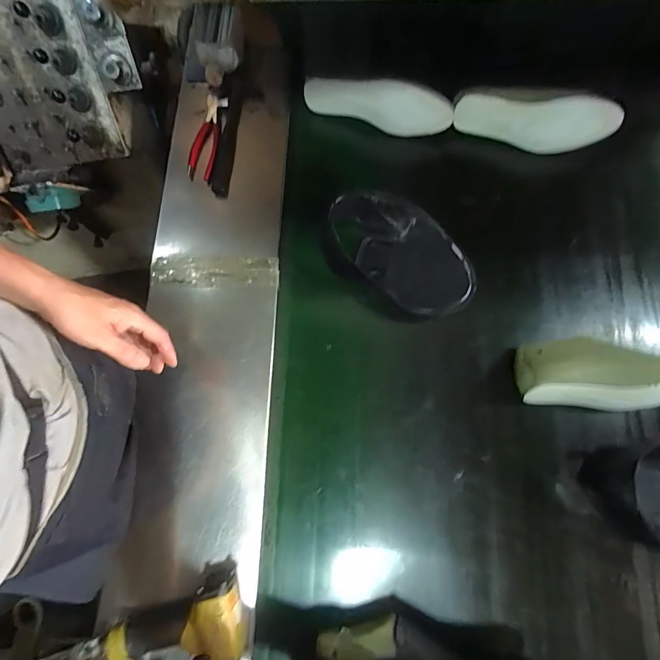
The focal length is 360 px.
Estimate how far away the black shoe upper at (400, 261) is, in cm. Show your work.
Edges: (333, 201), (467, 302)
Real size ~ 28.1 cm
Size in pixels = sqrt((467 - 333)**2 + (302 - 201)**2) = 168 px
Distance from the camera = focal length * real size / size in pixels = 360 * 28.1 / 168 = 60.2 cm
